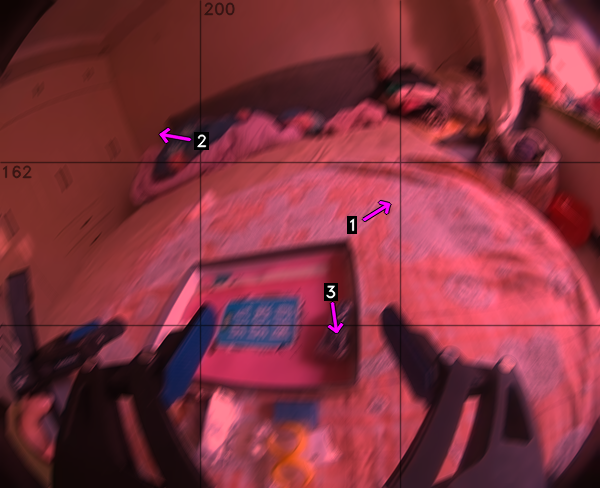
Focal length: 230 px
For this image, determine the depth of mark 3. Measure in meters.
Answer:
roughly 0.235 meters
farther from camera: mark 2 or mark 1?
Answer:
mark 2
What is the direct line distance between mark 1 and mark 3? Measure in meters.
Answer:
roughly 0.339 meters
